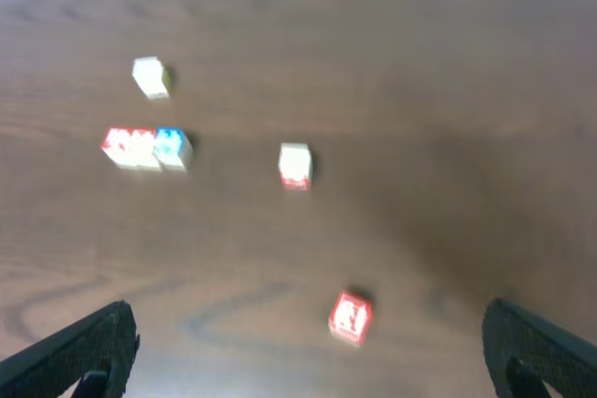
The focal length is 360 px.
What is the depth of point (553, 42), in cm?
48.0
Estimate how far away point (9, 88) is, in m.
0.498
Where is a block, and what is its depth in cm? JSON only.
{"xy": [296, 159], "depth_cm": 39.0}
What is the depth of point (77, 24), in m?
0.546
